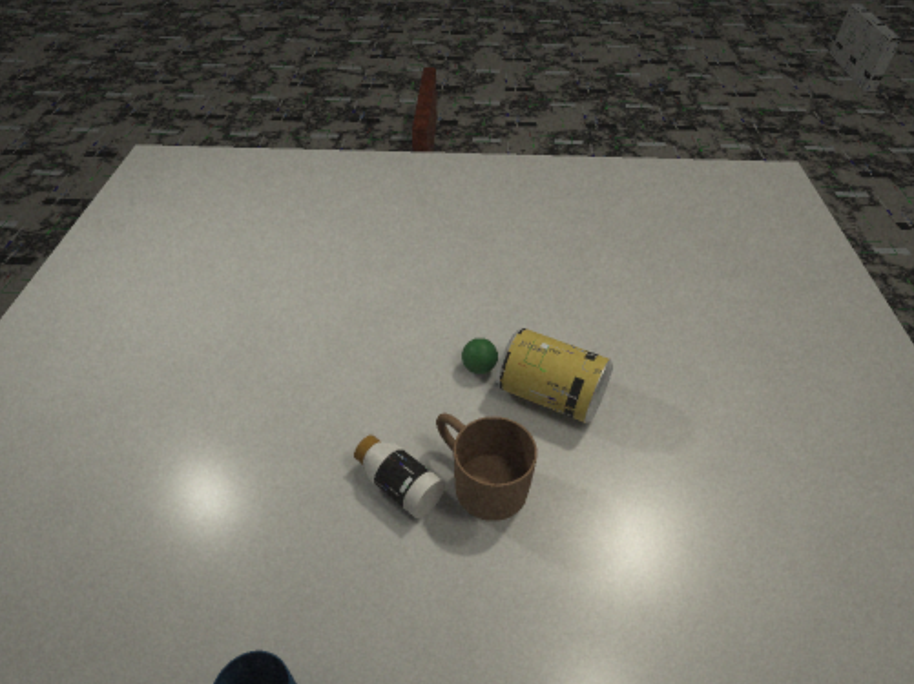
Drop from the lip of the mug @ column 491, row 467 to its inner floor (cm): 6.0
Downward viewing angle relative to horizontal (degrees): 46
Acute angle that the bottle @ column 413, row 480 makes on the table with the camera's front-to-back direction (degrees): 50
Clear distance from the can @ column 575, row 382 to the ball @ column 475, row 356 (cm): 1.5
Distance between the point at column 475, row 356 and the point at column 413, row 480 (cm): 18.0
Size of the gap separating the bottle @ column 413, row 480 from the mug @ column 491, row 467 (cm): 1.0
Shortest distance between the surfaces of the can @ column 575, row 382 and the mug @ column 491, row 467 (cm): 6.7
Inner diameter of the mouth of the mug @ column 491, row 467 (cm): 7.4
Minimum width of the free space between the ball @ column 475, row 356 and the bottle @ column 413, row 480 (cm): 13.7
